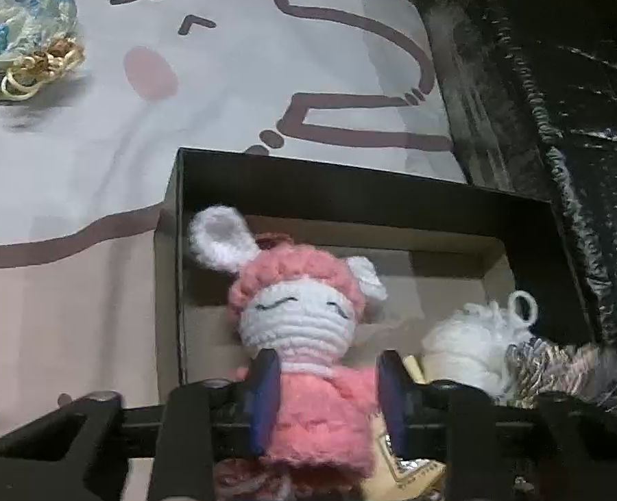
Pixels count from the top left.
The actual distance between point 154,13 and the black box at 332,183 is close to eighteen centimetres.
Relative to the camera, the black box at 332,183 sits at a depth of twenty-two centimetres.
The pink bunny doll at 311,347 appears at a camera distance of nineteen centimetres.
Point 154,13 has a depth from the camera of twenty-nine centimetres.
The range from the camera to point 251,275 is twenty-one centimetres.
